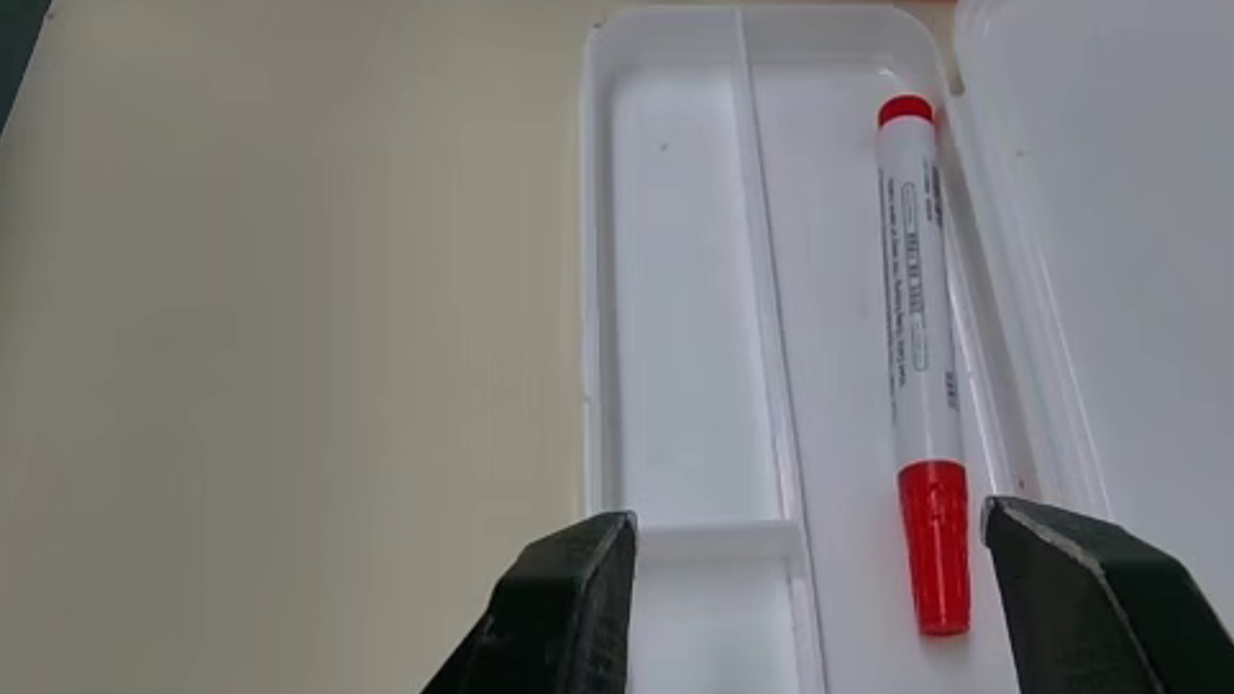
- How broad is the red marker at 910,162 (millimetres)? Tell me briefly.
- 13 mm or so.
